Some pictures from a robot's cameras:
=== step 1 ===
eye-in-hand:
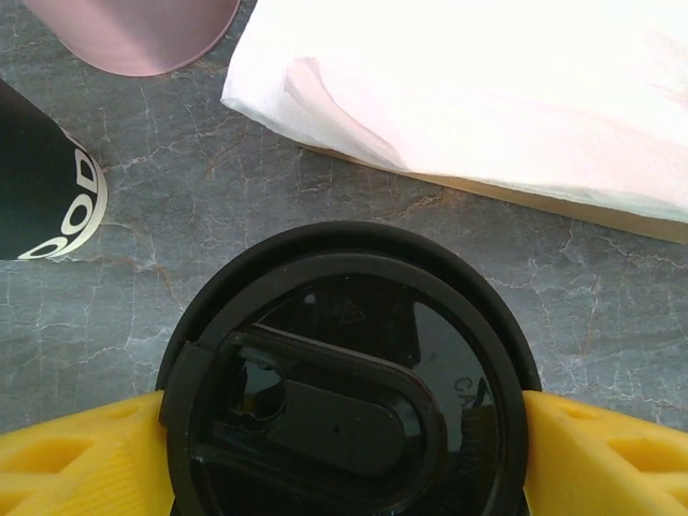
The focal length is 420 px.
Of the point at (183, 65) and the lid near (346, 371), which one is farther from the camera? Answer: The point at (183, 65).
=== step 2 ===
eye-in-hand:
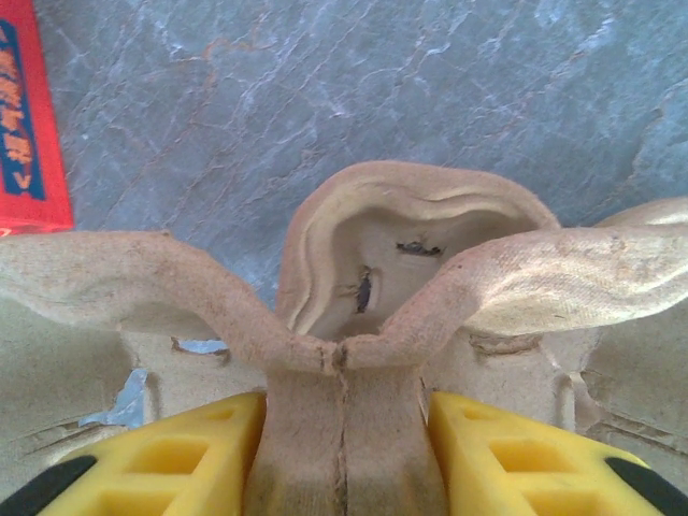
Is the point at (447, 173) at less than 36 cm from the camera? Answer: Yes.
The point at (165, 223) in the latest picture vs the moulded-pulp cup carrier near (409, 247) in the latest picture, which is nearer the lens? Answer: The moulded-pulp cup carrier near (409, 247) in the latest picture.
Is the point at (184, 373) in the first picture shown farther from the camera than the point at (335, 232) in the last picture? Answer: No.
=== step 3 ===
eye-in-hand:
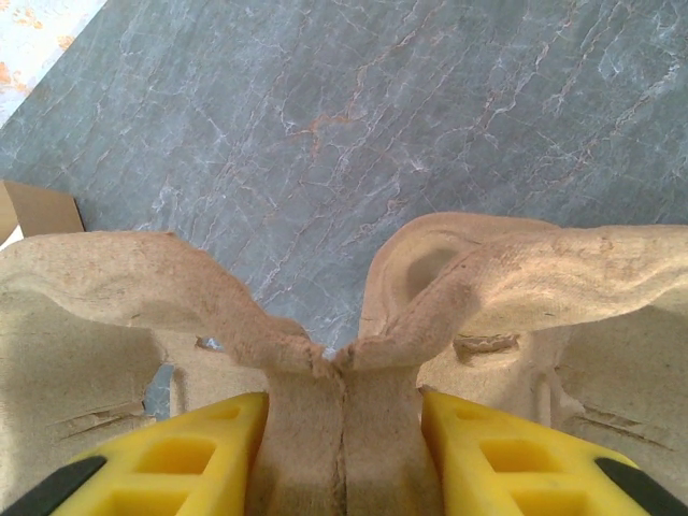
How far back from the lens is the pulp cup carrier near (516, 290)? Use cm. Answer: About 8.3 cm.
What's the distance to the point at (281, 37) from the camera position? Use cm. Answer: About 31.5 cm.
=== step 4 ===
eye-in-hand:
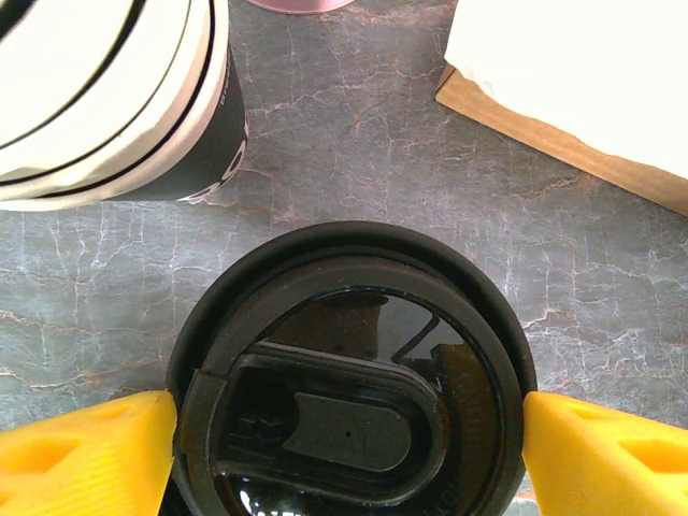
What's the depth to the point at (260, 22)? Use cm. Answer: About 20.2 cm.
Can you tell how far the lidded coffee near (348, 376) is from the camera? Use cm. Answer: About 8.6 cm.
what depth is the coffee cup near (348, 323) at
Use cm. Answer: About 8.8 cm.
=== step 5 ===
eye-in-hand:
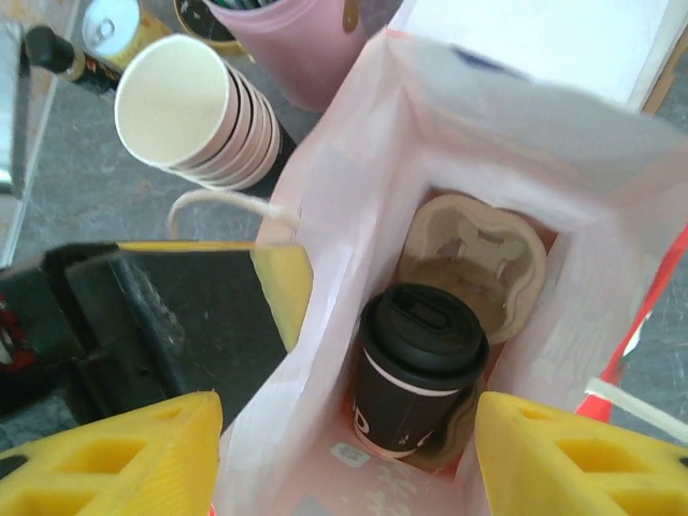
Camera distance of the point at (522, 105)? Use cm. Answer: About 15.1 cm.
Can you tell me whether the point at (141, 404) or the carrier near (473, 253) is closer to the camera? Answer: The point at (141, 404).
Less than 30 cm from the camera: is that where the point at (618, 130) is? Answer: Yes.
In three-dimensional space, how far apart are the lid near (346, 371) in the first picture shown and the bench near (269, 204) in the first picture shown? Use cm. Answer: About 14.1 cm.
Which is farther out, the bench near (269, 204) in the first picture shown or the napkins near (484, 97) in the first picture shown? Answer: The bench.
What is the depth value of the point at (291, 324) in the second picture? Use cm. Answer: About 16.3 cm.
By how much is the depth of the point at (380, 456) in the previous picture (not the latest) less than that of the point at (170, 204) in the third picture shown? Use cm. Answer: 25.4 cm.
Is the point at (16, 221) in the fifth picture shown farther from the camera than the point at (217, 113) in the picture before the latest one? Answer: Yes.
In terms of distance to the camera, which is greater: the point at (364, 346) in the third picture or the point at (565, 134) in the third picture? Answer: The point at (565, 134) in the third picture.
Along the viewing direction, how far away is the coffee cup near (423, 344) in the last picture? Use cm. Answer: About 26.1 cm.
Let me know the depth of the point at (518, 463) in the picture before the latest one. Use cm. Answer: About 9.4 cm.
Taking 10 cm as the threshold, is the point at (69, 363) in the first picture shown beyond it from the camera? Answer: Yes.
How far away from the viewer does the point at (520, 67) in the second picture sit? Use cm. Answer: About 21.3 cm.
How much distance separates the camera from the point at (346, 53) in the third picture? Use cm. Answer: About 29.3 cm.
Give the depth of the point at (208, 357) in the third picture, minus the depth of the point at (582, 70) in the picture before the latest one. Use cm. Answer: -2.7 cm.
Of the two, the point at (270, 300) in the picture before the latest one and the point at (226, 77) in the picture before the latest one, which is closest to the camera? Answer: The point at (270, 300) in the picture before the latest one.
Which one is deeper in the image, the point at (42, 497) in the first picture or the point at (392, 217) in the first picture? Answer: The point at (392, 217) in the first picture.
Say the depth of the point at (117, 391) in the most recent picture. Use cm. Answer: About 10.9 cm.
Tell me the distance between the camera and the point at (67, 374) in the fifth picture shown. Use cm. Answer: About 10.1 cm.
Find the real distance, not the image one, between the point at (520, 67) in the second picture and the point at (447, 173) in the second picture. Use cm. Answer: About 10.2 cm.
